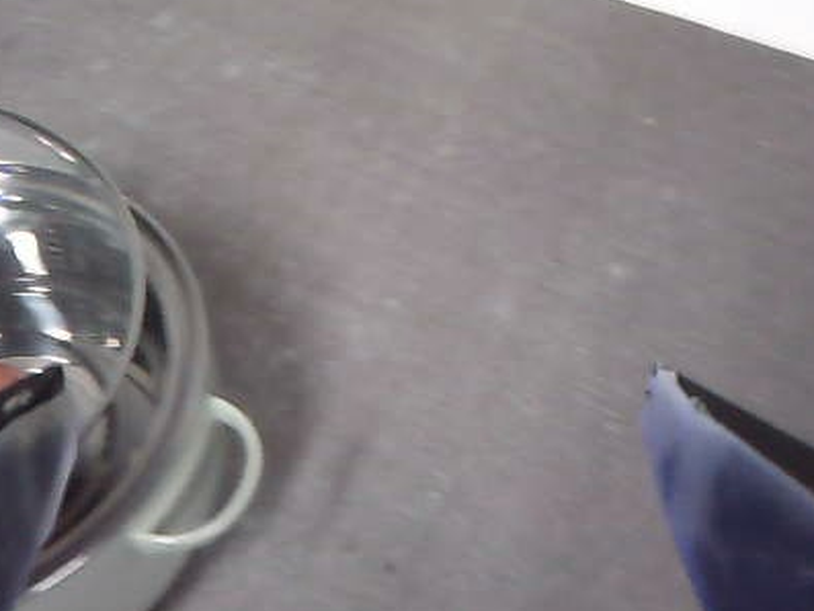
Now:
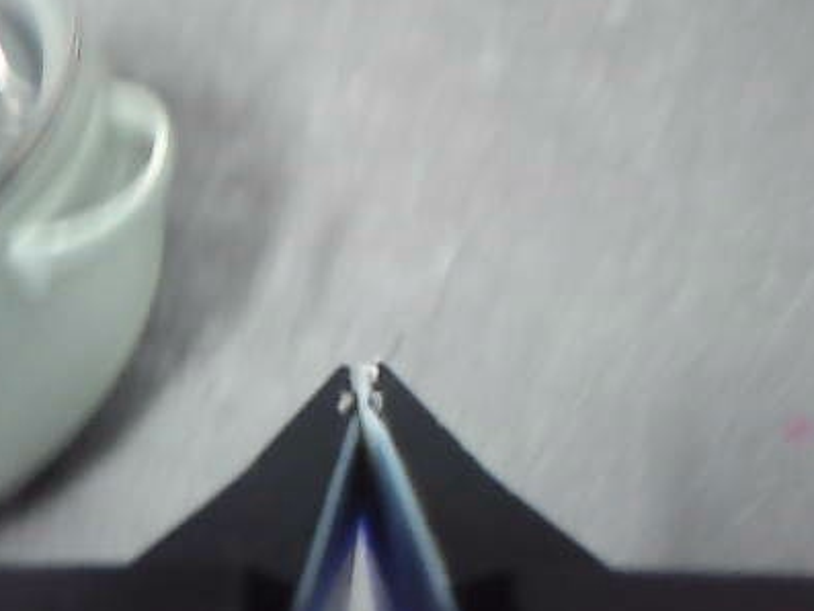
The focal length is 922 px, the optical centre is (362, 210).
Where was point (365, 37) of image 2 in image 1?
[402, 250]
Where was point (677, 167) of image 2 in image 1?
[631, 442]
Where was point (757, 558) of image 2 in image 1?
out of view
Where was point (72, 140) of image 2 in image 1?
[187, 443]
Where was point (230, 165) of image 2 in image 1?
[276, 361]
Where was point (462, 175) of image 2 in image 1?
[462, 413]
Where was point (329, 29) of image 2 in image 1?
[372, 234]
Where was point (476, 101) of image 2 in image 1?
[484, 339]
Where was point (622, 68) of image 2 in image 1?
[605, 331]
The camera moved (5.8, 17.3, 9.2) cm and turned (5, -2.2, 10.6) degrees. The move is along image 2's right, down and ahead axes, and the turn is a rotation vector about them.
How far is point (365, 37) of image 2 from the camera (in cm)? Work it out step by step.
Same point in image 1: (402, 250)
Lens distortion: small
Corrected for the turn = (402, 250) rotated by (-5, 2.2, -10.6) degrees = (452, 319)
Disparity in y = 319 - 37 = 282 px
Pixels from centre = 319 - 210 = 109 px
Depth = (focal length · move down - pixels from centre · move ahead) / disparity = (922 · 17.3 - 109 · 9.2) / 282 = (15950.6 - 1002.8) / 282 = 14947.8 / 282 = 53.0 cm
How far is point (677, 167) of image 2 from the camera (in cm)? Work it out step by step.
Same point in image 1: (631, 442)
Lens distortion: small
Corrected for the turn = (631, 442) rotated by (-5, 2.2, -10.6) degrees = (724, 473)
Disparity in y = 473 - 167 = 306 px
Pixels from centre = 473 - 210 = 263 px
Depth = (focal length · move down - pixels from centre · move ahead) / disparity = (922 · 17.3 - 263 · 9.2) / 306 = (15950.6 - 2419.6) / 306 = 13531 / 306 = 44.2 cm
